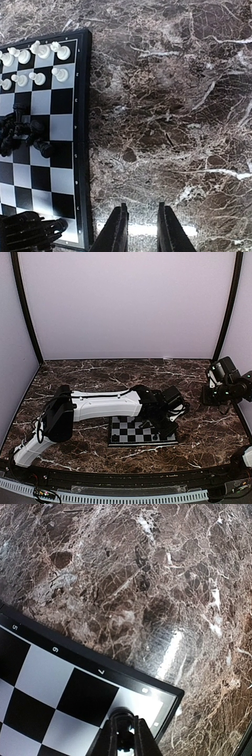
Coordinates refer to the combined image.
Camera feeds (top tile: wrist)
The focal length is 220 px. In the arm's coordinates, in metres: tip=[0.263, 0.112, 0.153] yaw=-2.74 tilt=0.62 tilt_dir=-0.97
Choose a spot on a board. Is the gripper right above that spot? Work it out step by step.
Board: at (65, 162)
Spot straight below the gripper: (160, 172)
Gap right in the picture ≈ -0.110 m
Gap up in the picture ≈ 0.010 m
Picture right, in the arm's axes = (cos(yaw), sin(yaw)) = (cos(-2.74), sin(-2.74)) = (-0.920, -0.391)
Picture up, in the arm's axes = (-sin(yaw), cos(yaw)) = (0.391, -0.920)
Move = gap right × picture right + gap up × picture up = -0.110 × (-0.920, -0.391) + 0.010 × (0.391, -0.920) = (0.105, 0.034) m
Goal = tip + move = (0.263, 0.112) + (0.105, 0.034) = (0.368, 0.146) m
Length of the move = √(0.105² + 0.034²) = 0.110 m
Lined up (within 0.02 m)? 0.110 ≥ 0.02, so no
